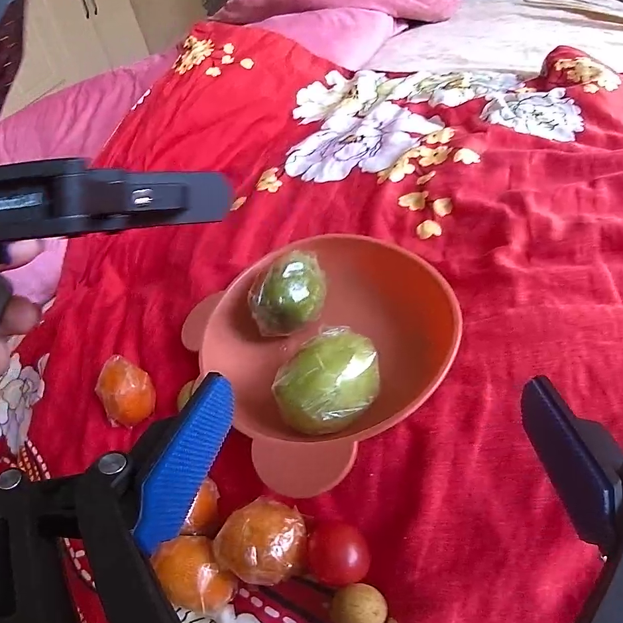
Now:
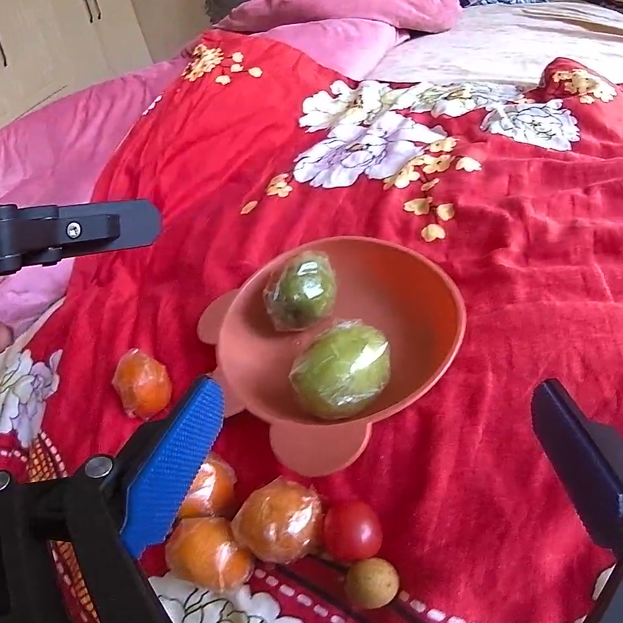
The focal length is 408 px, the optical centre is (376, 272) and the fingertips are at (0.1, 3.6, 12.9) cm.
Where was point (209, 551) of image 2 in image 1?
[189, 571]
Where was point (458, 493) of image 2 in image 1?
[452, 516]
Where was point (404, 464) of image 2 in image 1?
[394, 483]
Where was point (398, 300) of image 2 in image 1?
[390, 303]
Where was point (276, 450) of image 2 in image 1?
[258, 468]
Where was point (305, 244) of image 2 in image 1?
[295, 242]
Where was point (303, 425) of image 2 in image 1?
[285, 442]
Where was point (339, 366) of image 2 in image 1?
[324, 378]
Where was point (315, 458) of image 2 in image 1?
[298, 478]
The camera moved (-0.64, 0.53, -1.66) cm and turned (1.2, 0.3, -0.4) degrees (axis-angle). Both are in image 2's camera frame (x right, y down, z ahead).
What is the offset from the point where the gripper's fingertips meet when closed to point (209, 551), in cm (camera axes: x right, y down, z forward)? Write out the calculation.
In image 1: (189, 571)
Lens distortion: too large to triangulate
Depth by eye ~ 13.4 cm
Right of the camera ~ -7.2 cm
Down from the camera ~ 12.0 cm
From the fingertips = (right, down, depth) - fingertips = (-7.2, 12.0, 13.4) - (0.1, 3.6, 12.9) = (-7.3, 8.4, 0.5) cm
Between the fingers? no
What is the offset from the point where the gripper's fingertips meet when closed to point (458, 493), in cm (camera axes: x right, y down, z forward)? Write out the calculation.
In image 1: (452, 516)
Lens distortion: too large to triangulate
Depth by eye ~ 15.1 cm
Right of the camera ~ 3.5 cm
Down from the camera ~ 9.3 cm
From the fingertips = (right, down, depth) - fingertips = (3.5, 9.3, 15.1) - (0.1, 3.6, 12.9) = (3.4, 5.7, 2.2) cm
Between the fingers? no
